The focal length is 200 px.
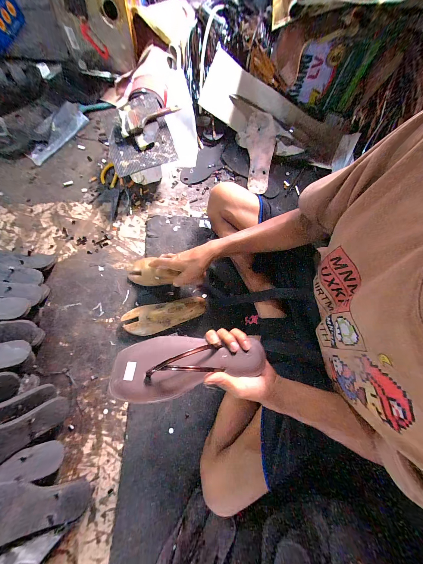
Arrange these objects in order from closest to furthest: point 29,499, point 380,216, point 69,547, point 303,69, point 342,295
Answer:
point 380,216, point 342,295, point 29,499, point 69,547, point 303,69

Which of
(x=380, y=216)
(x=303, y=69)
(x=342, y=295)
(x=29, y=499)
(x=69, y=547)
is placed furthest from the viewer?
(x=303, y=69)

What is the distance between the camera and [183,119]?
65.6 cm

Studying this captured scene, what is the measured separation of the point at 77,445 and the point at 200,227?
676 mm

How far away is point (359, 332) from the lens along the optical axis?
0.277 meters

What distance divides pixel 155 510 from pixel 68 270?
0.660 m

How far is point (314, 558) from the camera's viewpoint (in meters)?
0.411

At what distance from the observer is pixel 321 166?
666 mm

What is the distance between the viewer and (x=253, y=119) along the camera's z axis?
656 millimetres

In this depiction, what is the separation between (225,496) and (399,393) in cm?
37.2

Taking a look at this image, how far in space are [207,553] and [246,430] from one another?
27.0 cm

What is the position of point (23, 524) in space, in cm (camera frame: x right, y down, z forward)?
(-35.4, 45.5, 37.7)

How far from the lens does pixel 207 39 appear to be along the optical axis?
0.613m

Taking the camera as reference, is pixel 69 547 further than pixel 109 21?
No

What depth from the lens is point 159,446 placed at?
19.74 inches

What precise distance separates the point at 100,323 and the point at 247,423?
460 mm

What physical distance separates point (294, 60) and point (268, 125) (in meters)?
0.152

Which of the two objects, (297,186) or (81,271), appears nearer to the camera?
(81,271)

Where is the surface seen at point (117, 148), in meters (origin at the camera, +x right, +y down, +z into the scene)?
(-0.274, -0.389, 0.587)

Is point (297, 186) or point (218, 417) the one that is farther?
point (297, 186)

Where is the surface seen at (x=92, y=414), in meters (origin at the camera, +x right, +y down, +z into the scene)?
(-0.311, 0.344, 0.523)

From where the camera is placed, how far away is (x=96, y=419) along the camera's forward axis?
1.709ft

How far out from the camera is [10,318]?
0.481 m
